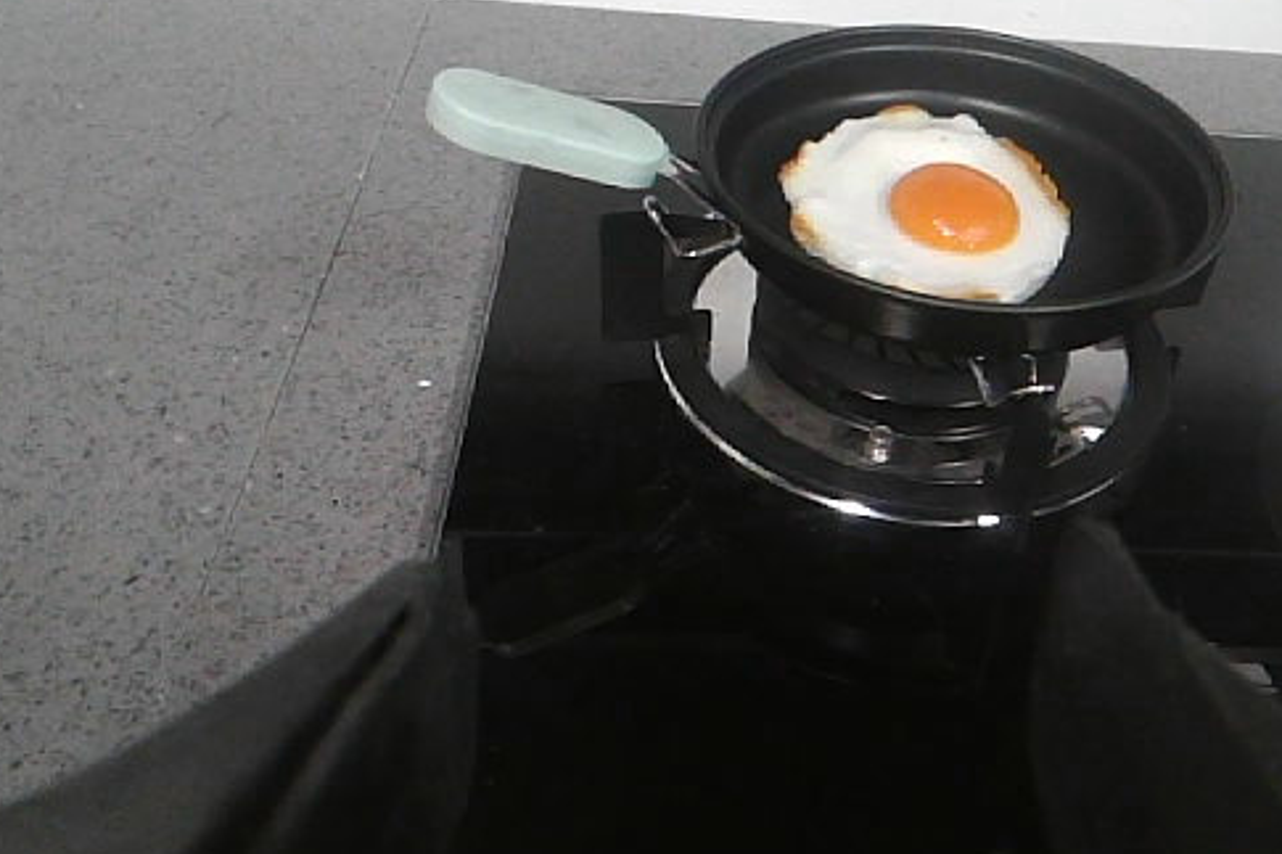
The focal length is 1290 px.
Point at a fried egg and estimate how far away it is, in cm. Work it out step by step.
Pixel: (910, 199)
Edge pixels: (780, 176), (1069, 224)
Apparent span = √((1069 - 780)² + (224 - 176)²) = 293 px
True span ≈ 9.1 cm
Depth = focal length · true span / apparent span = 1290 · 9.1 / 293 = 40.1 cm
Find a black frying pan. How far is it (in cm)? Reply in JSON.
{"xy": [1145, 186], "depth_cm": 42.5}
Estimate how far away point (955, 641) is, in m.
0.361
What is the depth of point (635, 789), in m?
0.318
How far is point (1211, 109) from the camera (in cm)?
63.6
